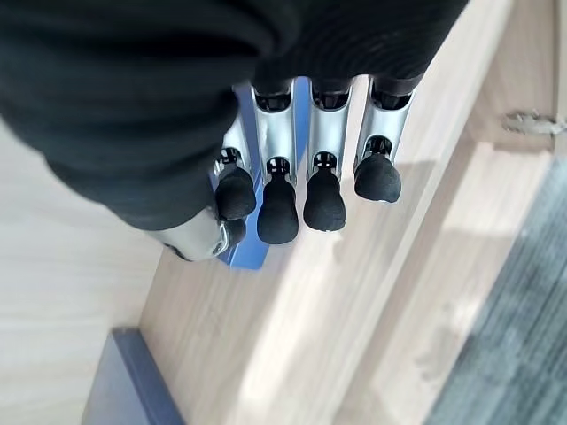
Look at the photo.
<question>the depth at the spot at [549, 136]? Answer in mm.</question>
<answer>Somewhere near 402 millimeters.</answer>
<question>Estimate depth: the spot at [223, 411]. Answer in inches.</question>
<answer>12.4 inches or so.</answer>
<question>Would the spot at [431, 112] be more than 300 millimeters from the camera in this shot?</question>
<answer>no</answer>
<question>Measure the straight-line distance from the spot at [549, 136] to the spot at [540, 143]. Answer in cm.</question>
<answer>Somewhere around 3.2 centimeters.</answer>
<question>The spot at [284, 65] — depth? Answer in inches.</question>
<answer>The camera is 2.9 inches from the spot at [284, 65].</answer>
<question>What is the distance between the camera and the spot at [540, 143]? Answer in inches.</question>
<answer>I'd estimate 17.0 inches.</answer>
